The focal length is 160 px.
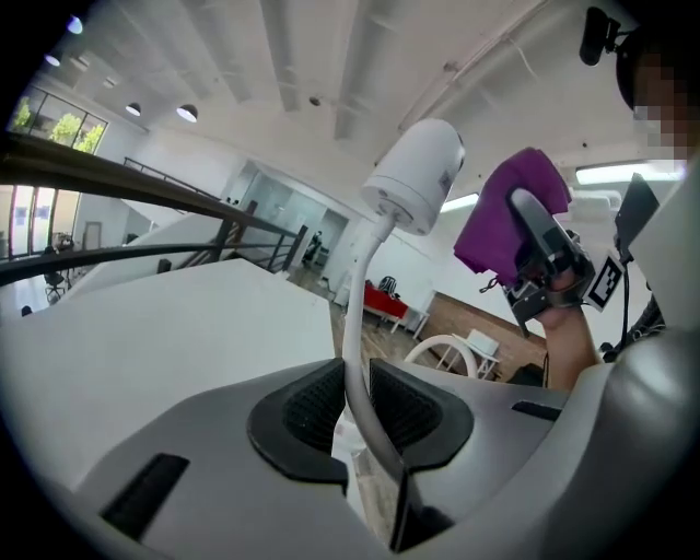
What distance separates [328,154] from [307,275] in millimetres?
3627

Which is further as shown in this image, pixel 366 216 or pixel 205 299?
pixel 366 216

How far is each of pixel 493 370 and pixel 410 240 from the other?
11.832ft

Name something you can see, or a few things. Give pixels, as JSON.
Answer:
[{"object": "cable", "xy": [353, 327]}]

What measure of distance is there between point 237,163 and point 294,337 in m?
5.486

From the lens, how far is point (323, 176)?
3781 millimetres

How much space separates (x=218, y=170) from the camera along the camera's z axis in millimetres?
3356

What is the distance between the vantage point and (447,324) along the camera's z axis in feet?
12.248

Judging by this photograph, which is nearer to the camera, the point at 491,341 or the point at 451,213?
the point at 491,341

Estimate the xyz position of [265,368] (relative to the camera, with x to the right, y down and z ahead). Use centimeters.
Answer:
(-21.2, 21.0, 33.0)

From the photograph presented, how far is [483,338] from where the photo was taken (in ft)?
8.355

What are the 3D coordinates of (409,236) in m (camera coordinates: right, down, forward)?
(1.462, -1.144, 4.363)

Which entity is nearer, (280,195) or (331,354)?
(331,354)

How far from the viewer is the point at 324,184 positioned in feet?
12.536

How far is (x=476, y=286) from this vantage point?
3329 mm

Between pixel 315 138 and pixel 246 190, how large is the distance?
9.910 feet

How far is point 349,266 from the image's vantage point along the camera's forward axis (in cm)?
404.8

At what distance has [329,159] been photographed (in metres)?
3.706
